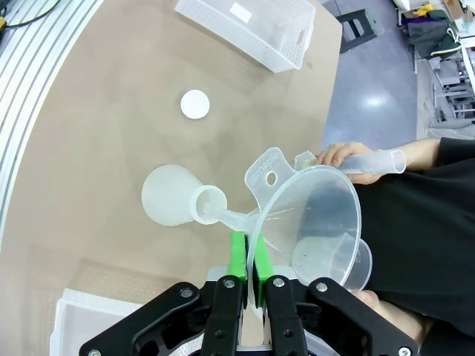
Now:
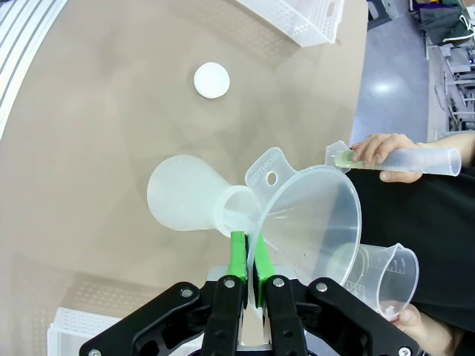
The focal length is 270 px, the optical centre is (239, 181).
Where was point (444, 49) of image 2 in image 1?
[434, 62]
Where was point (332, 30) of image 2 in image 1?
[300, 56]
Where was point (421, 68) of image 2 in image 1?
[409, 82]
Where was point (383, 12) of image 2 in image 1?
[368, 29]
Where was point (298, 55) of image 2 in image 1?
[271, 80]
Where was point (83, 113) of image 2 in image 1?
[92, 130]
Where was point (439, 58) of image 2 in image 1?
[428, 72]
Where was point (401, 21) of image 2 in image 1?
[389, 37]
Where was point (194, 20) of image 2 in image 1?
[181, 53]
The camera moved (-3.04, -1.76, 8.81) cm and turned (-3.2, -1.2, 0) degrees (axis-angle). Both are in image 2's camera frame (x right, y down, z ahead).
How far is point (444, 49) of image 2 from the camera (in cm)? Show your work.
In image 1: (434, 62)
Lens distortion: too large to triangulate
Depth by eye ≈ 315.4 cm
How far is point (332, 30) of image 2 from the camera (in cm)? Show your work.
In image 1: (300, 56)
Lens distortion: too large to triangulate
Depth by eye ≈ 41.6 cm
